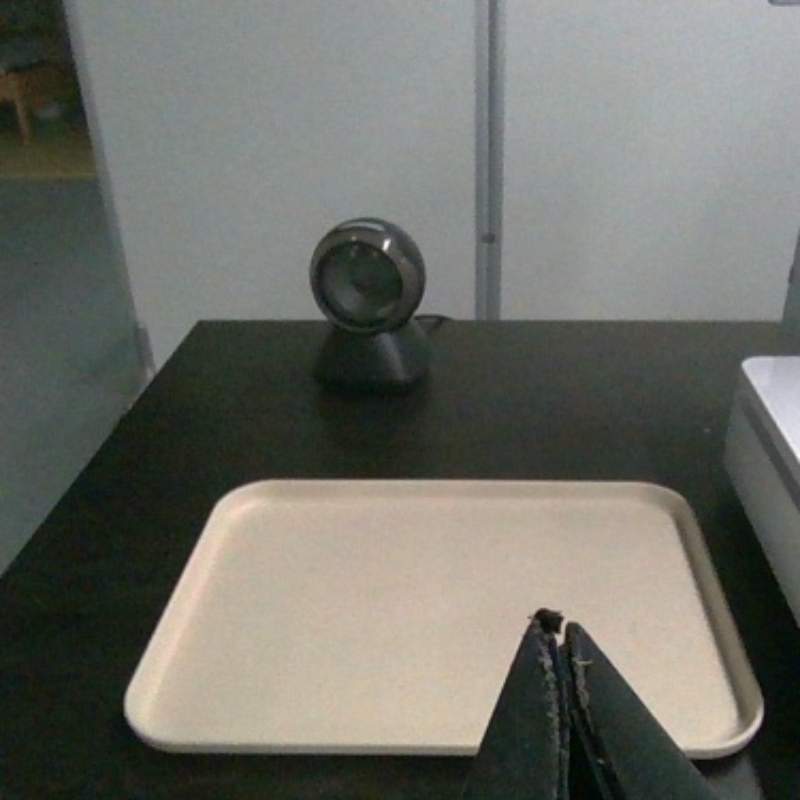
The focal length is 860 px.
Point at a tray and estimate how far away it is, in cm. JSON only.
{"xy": [348, 615], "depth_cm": 46.8}
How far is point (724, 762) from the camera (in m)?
0.380
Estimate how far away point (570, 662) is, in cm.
9.0
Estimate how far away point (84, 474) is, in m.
0.593
